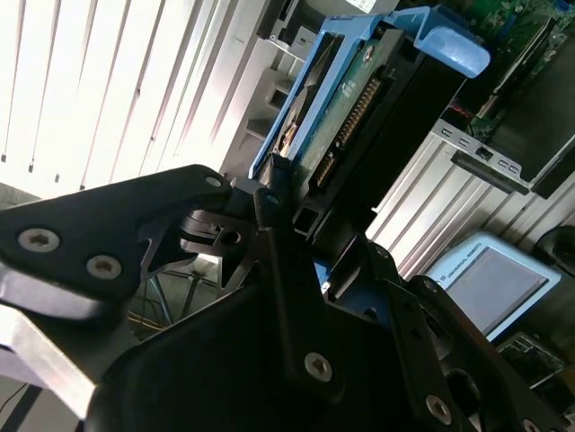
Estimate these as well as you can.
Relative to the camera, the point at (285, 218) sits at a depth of 11.1 cm.
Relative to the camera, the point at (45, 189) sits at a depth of 57.5 cm.
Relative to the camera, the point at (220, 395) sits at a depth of 6.0 cm.
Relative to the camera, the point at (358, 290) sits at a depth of 11.4 cm.
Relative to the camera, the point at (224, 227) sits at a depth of 11.1 cm.
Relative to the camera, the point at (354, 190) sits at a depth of 12.1 cm.
